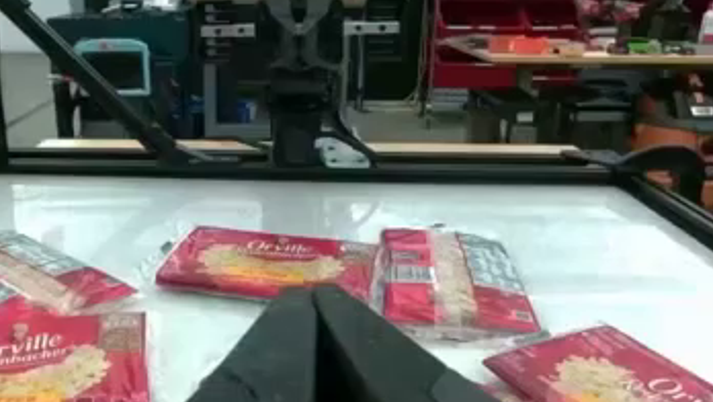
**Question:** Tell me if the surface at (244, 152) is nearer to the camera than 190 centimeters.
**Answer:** Yes

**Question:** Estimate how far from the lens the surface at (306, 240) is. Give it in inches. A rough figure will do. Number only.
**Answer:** 22

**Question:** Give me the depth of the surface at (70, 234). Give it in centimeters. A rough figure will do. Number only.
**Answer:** 56

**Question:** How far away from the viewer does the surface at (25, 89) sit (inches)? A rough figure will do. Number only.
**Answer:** 157

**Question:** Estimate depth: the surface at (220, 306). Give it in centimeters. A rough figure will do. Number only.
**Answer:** 47

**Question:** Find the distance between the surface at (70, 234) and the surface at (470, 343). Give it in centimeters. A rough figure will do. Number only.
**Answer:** 35

